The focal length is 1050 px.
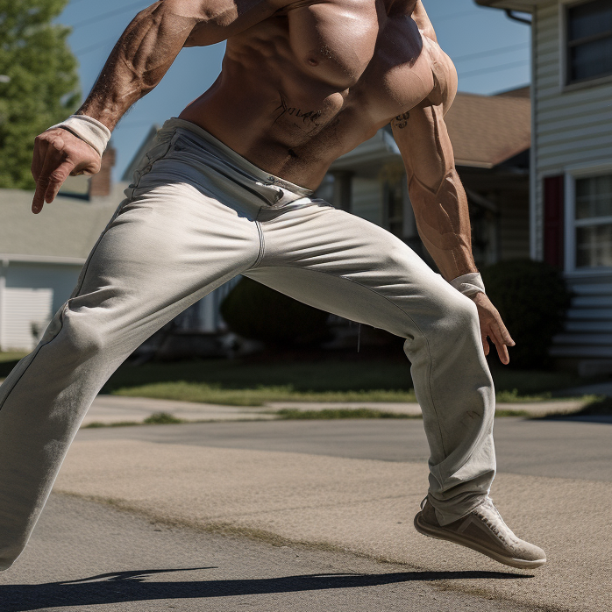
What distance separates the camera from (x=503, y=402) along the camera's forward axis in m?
11.1

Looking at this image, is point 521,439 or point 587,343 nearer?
point 521,439

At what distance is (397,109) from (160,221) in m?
0.93

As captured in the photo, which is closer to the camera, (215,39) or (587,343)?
(215,39)

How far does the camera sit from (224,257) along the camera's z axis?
9.10 feet

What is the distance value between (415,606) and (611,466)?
308 cm

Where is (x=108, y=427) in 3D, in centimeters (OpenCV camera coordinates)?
(-170, 104, 904)

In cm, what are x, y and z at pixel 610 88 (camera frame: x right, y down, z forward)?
(444, -318, 1524)

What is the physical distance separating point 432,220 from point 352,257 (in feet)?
2.08

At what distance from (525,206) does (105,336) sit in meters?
18.2

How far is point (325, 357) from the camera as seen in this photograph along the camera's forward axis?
1937 cm

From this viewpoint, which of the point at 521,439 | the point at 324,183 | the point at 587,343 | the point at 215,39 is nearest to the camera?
the point at 215,39

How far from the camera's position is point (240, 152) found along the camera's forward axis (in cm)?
292

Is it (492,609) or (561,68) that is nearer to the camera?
(492,609)

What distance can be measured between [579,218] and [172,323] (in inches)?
409

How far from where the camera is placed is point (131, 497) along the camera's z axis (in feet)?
16.1

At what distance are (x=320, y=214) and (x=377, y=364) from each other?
14072mm

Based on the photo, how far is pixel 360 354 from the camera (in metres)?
18.7

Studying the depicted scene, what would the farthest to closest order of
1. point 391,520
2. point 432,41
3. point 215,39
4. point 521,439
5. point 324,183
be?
point 324,183 > point 521,439 > point 391,520 > point 432,41 > point 215,39

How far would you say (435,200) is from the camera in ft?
11.6

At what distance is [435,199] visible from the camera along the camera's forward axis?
11.6 ft

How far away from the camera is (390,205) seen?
2155 cm

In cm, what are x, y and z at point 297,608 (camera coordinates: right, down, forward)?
(-2, 83, 294)
